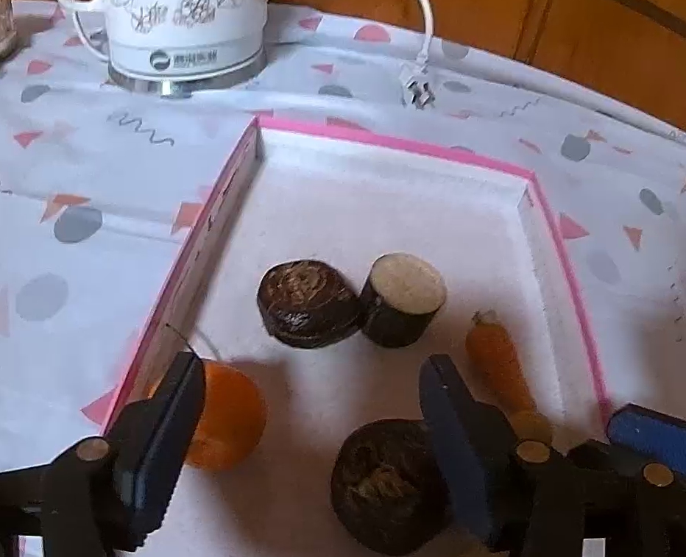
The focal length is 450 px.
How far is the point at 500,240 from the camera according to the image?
268 millimetres

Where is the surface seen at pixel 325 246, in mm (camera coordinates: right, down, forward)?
(-9, -17, 241)

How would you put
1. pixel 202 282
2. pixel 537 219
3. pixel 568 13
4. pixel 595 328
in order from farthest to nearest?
pixel 568 13, pixel 537 219, pixel 595 328, pixel 202 282

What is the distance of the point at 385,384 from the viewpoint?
0.191m

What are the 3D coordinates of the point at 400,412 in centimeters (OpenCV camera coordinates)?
(2.4, 5.6, 18.3)

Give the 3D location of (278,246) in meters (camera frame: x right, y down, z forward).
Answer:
(-0.034, -0.016, 0.236)

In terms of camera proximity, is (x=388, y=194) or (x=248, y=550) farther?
(x=388, y=194)

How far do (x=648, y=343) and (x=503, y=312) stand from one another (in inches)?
4.46

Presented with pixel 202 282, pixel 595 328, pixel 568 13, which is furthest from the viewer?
pixel 568 13

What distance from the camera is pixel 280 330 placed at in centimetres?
18.3

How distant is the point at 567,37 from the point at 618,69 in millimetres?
84

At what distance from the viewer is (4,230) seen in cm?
21.3

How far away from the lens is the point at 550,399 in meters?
0.197

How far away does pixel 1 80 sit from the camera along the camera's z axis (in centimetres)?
32.8

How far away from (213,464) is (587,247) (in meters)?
0.275

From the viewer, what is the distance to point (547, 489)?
69mm

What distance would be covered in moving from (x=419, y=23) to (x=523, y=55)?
0.433ft

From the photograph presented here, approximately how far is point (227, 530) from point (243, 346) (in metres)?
0.080

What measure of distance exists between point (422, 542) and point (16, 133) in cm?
37.4

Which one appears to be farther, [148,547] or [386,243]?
[386,243]

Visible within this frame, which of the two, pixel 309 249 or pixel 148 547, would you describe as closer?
pixel 148 547

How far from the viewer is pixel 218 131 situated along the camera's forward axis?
30.2 cm

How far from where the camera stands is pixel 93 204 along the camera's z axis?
0.238m
